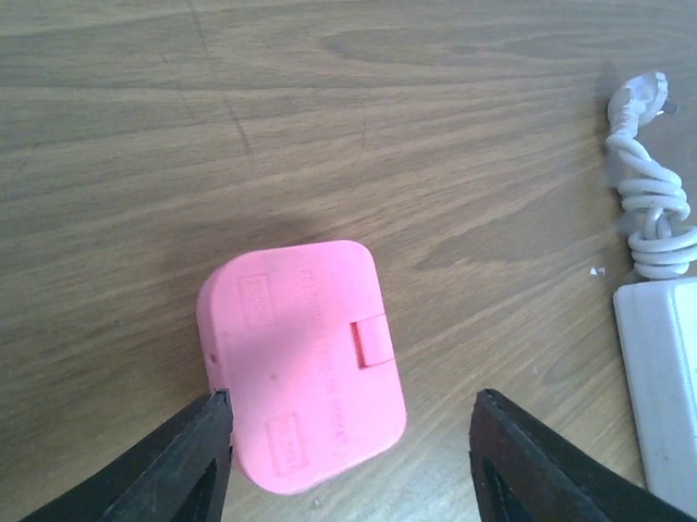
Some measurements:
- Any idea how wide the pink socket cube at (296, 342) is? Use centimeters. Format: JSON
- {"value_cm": 5.4}
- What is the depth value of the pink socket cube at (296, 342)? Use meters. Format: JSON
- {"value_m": 0.118}
